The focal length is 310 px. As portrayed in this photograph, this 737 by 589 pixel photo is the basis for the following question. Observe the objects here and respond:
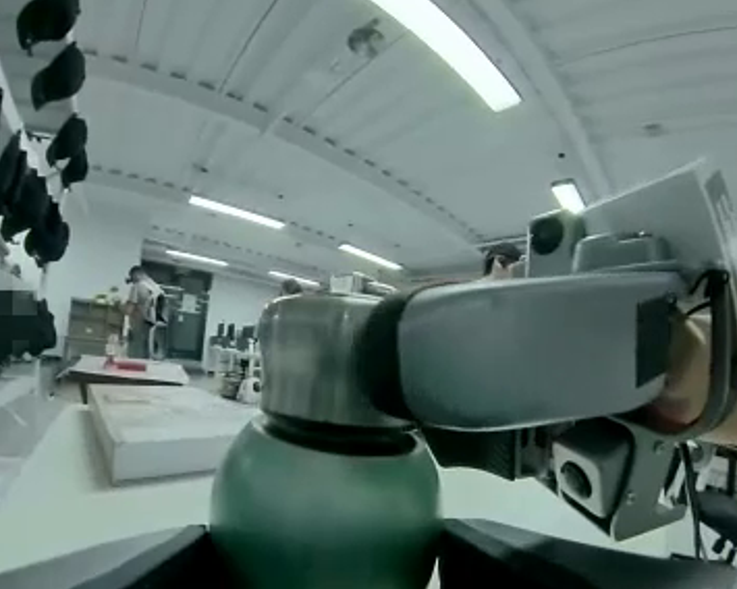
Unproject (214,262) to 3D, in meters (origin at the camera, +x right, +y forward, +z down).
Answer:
(-2.427, 4.752, -0.600)

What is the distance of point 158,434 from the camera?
0.209 m

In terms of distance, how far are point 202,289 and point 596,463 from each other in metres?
5.342

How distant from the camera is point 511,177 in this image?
3.159 m

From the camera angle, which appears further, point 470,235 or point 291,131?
point 470,235

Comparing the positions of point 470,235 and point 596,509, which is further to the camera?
point 470,235

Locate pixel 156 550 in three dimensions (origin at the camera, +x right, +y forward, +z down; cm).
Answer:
(-5.9, 5.6, 7.0)

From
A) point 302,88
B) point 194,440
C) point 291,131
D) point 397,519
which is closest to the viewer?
point 397,519

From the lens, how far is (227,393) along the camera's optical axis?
431.1 cm

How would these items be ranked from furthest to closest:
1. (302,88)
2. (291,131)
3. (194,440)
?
(291,131), (302,88), (194,440)

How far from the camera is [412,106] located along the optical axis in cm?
248.1

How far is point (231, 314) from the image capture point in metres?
4.824

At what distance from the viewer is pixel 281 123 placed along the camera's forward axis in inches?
104.83

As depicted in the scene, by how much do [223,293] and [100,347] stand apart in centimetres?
206.0

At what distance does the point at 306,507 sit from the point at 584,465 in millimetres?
102

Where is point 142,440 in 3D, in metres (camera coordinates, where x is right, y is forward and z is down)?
(-0.176, 0.186, 0.107)

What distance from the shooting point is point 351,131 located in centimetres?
285.6

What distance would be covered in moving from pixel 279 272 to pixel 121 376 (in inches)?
154.59

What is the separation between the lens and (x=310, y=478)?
0.230ft

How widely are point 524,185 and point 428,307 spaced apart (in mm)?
3767

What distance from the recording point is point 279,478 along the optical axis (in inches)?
2.78

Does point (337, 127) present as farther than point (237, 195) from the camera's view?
No

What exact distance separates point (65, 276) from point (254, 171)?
3082 mm
